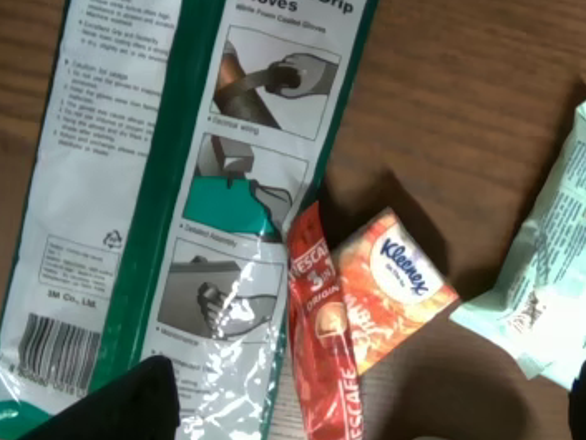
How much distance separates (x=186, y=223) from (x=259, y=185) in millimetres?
38

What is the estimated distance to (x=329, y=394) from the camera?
9.82 inches

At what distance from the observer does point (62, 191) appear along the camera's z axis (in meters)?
0.261

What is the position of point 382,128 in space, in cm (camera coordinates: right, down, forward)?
(4.5, -4.5, 26.3)

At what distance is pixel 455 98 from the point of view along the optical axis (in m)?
0.259

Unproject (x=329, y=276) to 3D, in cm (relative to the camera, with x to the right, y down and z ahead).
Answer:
(1.6, 2.4, 23.1)

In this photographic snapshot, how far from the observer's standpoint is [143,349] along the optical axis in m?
0.256

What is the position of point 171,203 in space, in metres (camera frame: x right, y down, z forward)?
(-0.052, -0.008, 0.249)

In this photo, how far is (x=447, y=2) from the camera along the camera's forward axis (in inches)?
9.94

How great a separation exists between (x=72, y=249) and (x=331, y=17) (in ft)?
0.514

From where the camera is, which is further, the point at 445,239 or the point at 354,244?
the point at 445,239

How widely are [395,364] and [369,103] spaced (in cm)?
13.5

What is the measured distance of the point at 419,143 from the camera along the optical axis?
26.3cm

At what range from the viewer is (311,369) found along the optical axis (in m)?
0.241

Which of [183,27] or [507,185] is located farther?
[507,185]

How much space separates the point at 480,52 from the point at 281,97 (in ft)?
0.345

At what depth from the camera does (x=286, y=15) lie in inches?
9.11

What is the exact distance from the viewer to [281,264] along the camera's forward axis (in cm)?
23.8

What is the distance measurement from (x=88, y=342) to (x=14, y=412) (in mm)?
54

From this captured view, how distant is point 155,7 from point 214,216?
0.318 ft

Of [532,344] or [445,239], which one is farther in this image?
[445,239]
